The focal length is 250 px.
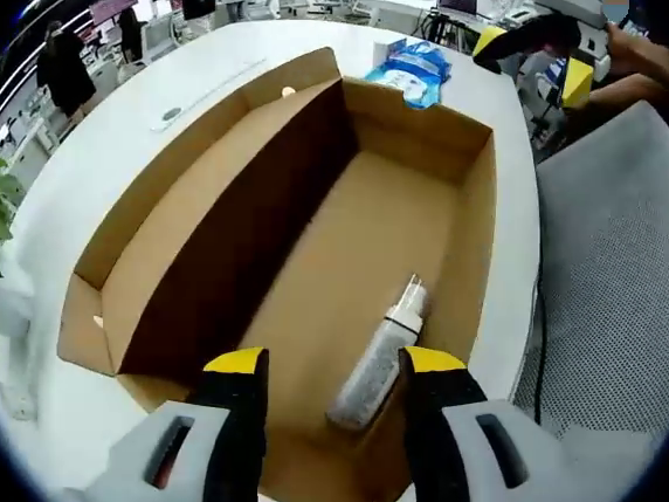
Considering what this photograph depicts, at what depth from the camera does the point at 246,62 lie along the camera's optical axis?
40.7cm

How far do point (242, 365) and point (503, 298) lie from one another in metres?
0.23

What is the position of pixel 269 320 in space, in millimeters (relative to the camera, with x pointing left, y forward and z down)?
(51, 185, 55)

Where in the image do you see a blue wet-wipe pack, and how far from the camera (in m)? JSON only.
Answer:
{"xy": [409, 70], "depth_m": 0.322}

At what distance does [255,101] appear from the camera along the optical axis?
0.26 m

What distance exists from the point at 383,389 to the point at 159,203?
270 mm

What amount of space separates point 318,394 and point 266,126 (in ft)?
0.70

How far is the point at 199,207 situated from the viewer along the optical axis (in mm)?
134

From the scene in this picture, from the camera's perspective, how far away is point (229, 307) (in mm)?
176

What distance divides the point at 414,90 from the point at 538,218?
25.0 cm

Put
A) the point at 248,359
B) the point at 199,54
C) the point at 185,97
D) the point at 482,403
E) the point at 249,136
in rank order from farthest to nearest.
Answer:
the point at 199,54
the point at 185,97
the point at 249,136
the point at 248,359
the point at 482,403

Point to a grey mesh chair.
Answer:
(620, 267)

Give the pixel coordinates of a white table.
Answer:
(105, 137)

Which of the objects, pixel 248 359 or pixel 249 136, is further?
pixel 249 136

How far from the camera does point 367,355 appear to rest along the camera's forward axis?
0.15 m

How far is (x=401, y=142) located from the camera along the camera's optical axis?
0.23 m

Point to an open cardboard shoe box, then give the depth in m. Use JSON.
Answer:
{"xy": [361, 227], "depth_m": 0.223}

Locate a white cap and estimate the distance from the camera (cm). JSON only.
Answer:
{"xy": [411, 302], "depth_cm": 16.9}

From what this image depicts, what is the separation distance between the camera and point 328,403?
0.522ft

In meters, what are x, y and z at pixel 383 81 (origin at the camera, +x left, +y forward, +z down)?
(-0.072, 0.299, -0.251)

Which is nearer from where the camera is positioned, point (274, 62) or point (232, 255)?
point (232, 255)

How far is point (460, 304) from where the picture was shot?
5.15 inches
